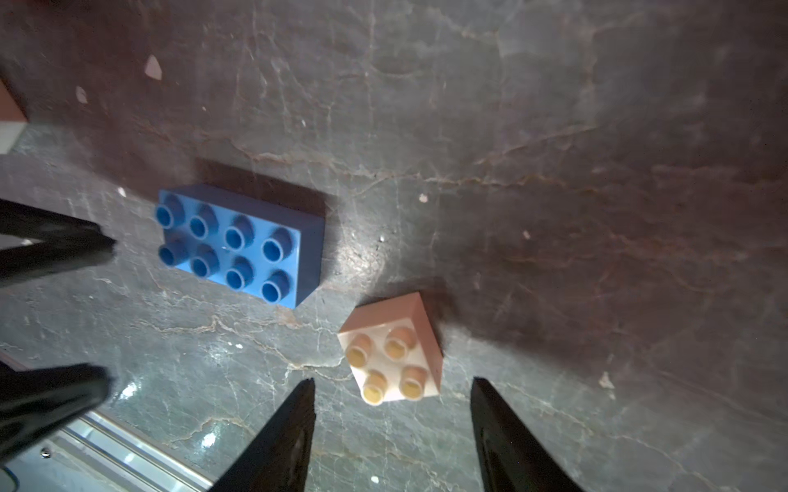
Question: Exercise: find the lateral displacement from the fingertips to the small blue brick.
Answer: 5.3 cm left

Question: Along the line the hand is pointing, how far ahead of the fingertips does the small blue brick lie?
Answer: 3.0 cm

